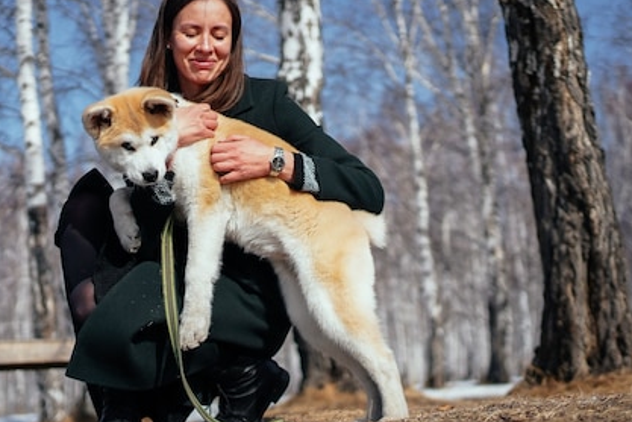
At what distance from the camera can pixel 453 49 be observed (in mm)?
18816

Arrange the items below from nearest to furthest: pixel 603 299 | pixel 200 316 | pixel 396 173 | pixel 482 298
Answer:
pixel 200 316
pixel 603 299
pixel 396 173
pixel 482 298

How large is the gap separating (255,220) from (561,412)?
145cm

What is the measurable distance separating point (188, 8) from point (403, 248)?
26246mm

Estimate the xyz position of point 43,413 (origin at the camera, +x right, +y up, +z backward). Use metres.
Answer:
(-4.15, -3.07, -12.10)

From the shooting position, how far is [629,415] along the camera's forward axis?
2.70 m

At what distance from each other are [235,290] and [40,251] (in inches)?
339

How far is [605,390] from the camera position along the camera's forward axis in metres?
5.18

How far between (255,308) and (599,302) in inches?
120

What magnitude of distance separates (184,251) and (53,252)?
19.5 meters

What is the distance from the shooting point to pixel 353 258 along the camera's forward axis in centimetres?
335

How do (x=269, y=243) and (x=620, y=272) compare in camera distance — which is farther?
(x=620, y=272)

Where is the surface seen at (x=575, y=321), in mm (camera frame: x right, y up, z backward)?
(1815, -770, -5598)

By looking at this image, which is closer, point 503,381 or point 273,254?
point 273,254

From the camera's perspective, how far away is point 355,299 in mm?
3305

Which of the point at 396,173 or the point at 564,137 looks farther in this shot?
the point at 396,173

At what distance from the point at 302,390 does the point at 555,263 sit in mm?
2861

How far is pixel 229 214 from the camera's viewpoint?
3.47 m

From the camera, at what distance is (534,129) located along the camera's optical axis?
19.4 ft

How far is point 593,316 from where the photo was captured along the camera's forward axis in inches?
221

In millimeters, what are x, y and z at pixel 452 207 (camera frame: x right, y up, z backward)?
(4684, 130, -27429)

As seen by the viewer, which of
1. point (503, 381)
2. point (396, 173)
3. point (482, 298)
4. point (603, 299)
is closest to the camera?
point (603, 299)

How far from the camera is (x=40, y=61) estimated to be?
13.9 m
